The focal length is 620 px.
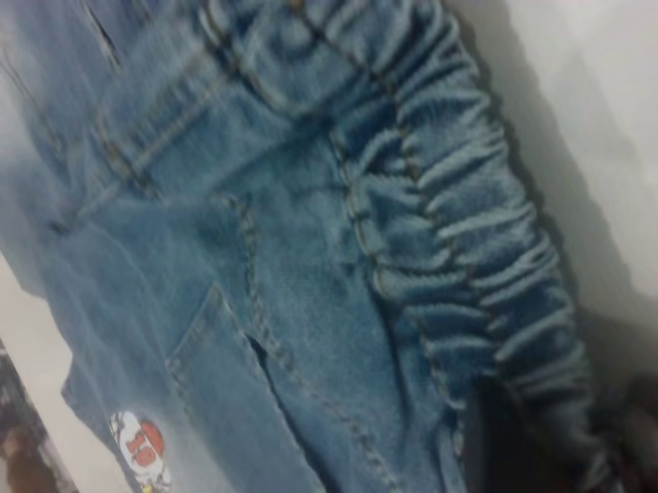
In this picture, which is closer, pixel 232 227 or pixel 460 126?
pixel 460 126

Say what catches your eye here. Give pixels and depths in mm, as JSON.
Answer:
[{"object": "waistband", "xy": [464, 204], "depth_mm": 125}]

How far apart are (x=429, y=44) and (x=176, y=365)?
0.216 m

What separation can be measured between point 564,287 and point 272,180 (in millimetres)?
81

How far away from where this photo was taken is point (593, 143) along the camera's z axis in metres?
0.108

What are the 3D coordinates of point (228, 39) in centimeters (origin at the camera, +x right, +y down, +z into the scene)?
(-2.2, -4.9, 14.5)

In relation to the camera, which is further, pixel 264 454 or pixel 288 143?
pixel 264 454

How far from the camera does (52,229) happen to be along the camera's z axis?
0.342 meters

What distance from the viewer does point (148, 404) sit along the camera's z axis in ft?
1.139

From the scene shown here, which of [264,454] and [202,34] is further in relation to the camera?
[264,454]

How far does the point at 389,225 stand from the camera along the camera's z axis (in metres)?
0.138

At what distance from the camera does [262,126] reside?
15.3cm

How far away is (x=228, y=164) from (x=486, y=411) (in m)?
0.096

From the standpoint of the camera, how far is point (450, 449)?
0.505 feet

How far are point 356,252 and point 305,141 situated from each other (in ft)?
0.096

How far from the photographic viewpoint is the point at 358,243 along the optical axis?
0.486 feet

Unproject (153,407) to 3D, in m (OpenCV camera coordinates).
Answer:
(-0.093, 0.085, 0.343)

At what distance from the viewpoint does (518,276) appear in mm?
123
